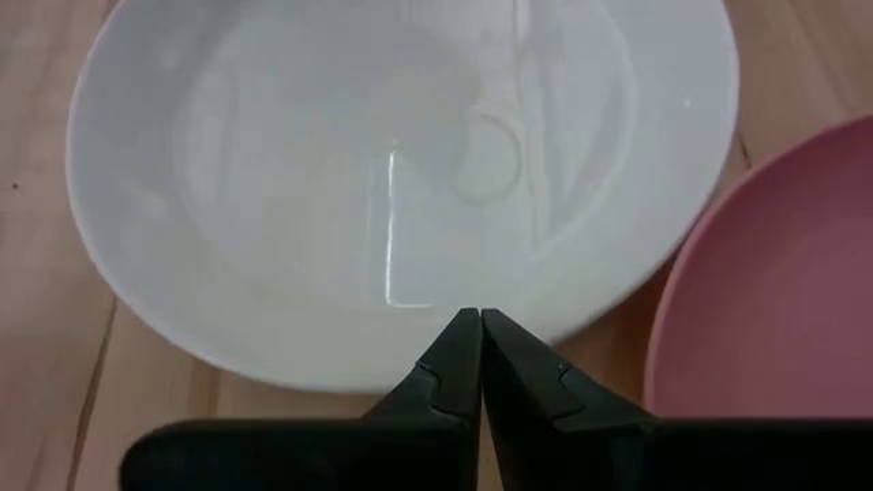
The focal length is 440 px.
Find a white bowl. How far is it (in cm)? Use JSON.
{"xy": [362, 165], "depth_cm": 16.6}
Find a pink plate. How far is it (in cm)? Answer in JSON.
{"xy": [761, 343], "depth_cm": 12.5}
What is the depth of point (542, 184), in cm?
15.4
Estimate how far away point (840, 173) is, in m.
0.129
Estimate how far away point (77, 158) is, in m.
0.148
